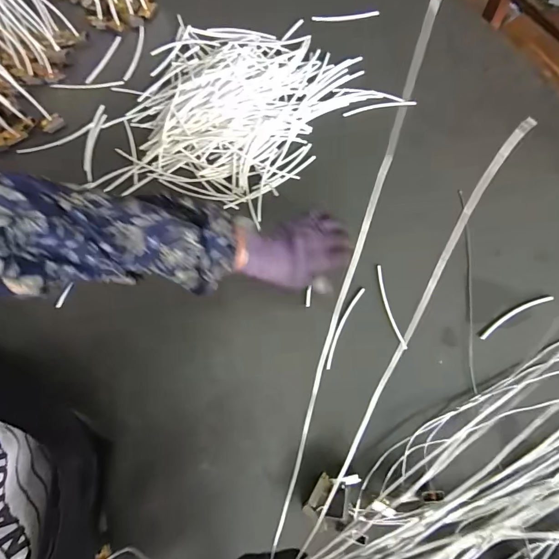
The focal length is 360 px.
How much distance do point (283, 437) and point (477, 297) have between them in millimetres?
341

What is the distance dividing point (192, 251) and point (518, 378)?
45.5 cm

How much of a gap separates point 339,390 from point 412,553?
0.20m

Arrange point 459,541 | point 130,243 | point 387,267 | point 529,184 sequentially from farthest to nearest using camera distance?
point 529,184
point 387,267
point 459,541
point 130,243

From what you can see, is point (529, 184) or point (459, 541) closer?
point (459, 541)

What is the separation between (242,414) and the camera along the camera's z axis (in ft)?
1.62

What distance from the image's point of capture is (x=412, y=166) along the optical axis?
555 mm

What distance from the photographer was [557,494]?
423 mm

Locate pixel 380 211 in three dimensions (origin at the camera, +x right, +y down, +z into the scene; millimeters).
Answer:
(156, -104, 543)

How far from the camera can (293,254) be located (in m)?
0.43

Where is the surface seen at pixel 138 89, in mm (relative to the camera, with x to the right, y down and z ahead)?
(-248, -335, 645)

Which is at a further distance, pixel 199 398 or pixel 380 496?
pixel 199 398

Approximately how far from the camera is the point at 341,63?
0.64 m

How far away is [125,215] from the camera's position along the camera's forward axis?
355mm

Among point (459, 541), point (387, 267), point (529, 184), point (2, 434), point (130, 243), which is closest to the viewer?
point (2, 434)

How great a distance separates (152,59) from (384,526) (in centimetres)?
80.1

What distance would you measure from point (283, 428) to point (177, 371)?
0.17 m

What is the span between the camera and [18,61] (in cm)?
65.3

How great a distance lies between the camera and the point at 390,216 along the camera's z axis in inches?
21.41

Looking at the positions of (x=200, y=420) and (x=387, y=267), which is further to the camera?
(x=387, y=267)

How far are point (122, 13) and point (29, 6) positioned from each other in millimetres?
145

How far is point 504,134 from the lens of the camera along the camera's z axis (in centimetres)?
62.3

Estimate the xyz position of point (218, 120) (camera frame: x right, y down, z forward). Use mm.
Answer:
(-97, -255, 580)
